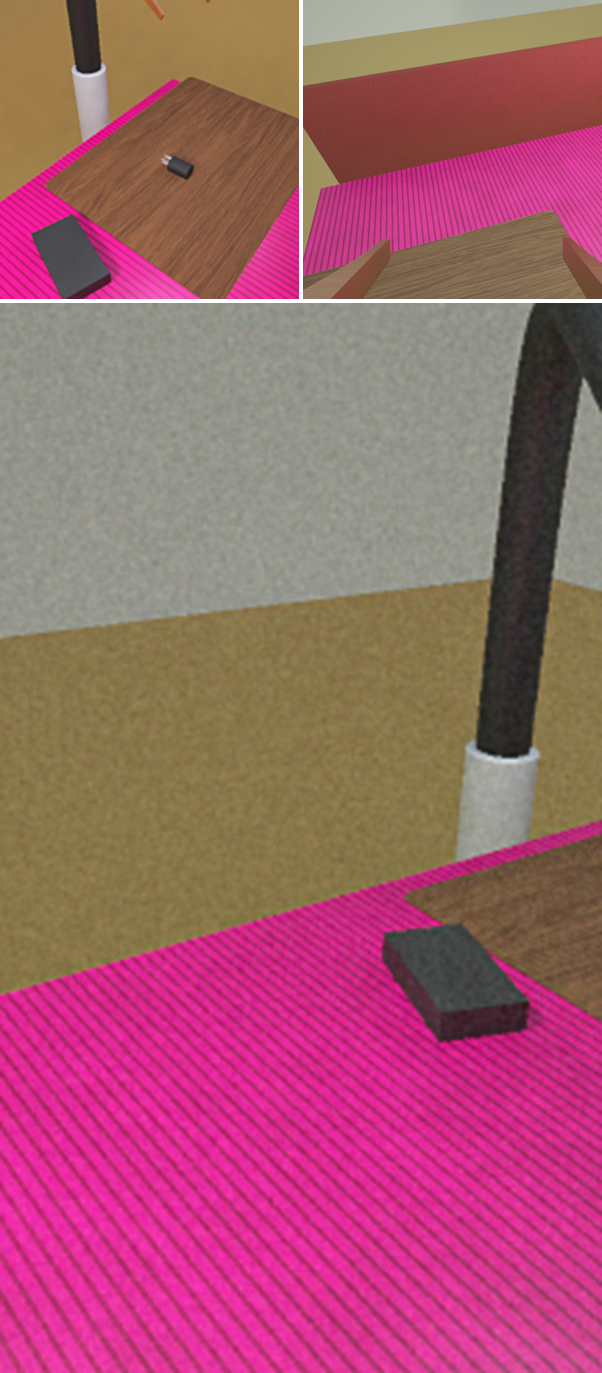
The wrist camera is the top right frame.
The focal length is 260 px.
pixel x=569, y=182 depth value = 21.3 inches.
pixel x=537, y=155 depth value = 24.2 inches.
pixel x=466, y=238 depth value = 19.0 inches.
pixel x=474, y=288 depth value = 16.4 inches.
